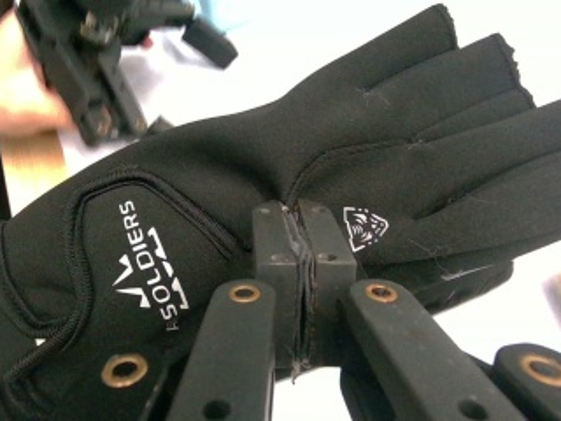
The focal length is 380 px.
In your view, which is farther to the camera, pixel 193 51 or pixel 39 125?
pixel 193 51

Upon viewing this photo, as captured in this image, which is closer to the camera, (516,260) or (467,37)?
(516,260)

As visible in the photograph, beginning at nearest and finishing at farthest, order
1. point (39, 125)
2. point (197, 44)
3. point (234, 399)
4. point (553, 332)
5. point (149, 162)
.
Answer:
1. point (234, 399)
2. point (149, 162)
3. point (553, 332)
4. point (39, 125)
5. point (197, 44)

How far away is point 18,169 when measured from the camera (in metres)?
0.268

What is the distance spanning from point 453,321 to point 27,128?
0.931ft

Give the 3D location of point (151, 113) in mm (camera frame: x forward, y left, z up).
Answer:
(275, 95, 72)

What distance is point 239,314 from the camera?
65mm

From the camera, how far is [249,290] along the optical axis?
73 mm

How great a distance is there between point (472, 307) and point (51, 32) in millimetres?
265

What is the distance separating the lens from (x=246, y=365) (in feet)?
0.176

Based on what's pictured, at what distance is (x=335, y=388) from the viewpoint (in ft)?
0.628

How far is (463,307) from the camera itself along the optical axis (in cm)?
21.0

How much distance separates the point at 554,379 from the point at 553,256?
0.201 m

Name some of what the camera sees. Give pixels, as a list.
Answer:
- black glove [174,202]

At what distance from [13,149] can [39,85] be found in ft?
0.270

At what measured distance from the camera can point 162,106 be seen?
0.910 ft

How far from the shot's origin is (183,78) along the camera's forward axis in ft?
0.952

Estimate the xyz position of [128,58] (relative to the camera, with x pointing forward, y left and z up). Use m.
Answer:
(0.300, 0.123, 0.123)
